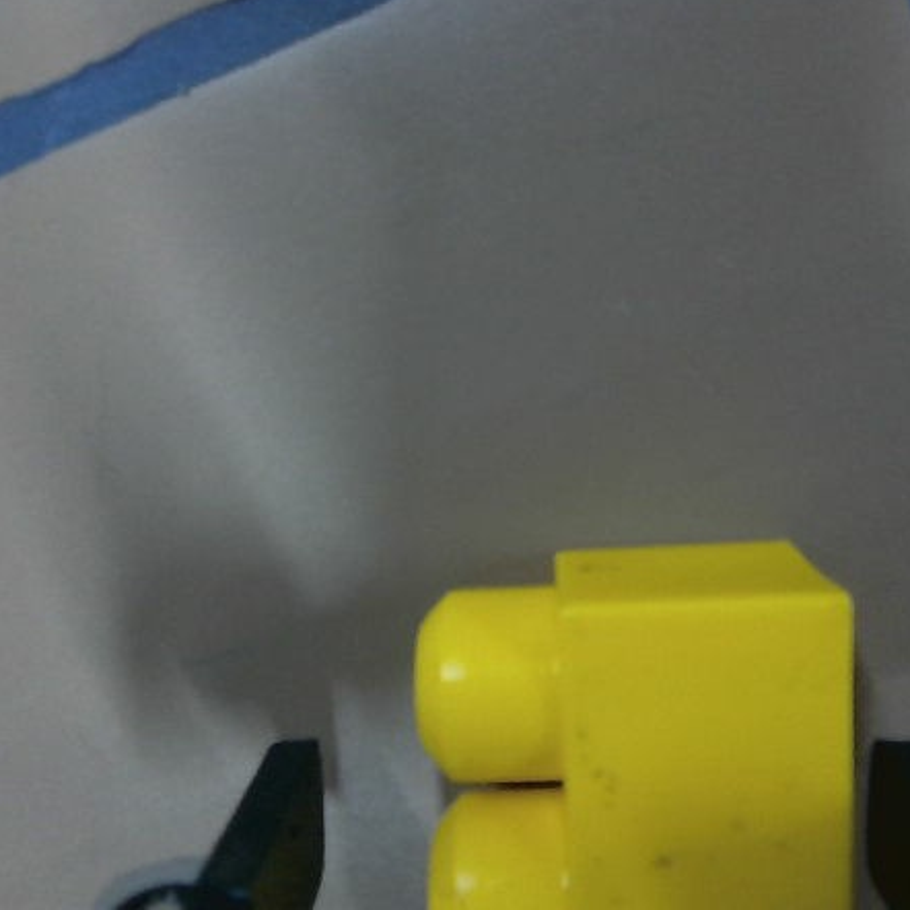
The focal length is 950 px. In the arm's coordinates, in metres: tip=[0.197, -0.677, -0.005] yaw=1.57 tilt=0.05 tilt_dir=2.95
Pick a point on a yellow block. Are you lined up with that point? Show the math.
Yellow block: at (672, 682)
Going straight down, the gripper lands at: (602, 762)
Error right in the picture ≈ 0.007 m
Error up in the picture ≈ 0.025 m
Picture right, in the arm's axes = (cos(yaw), sin(yaw)) = (cos(1.57), sin(1.57)) = (0.001, 1.000)
Picture up, in the arm's axes = (-sin(yaw), cos(yaw)) = (-1.000, 0.001)
Move = error right × picture right + error up × picture up = 0.007 × (0.001, 1.000) + 0.025 × (-1.000, 0.001) = (-0.025, 0.007) m
Target = tip + move = (0.197, -0.677) + (-0.025, 0.007) = (0.172, -0.670) m
Distance to move = √((-0.025)² + 0.007²) = 0.026 m
Lined up (within 0.02 m)? 0.026 ≥ 0.02, so no
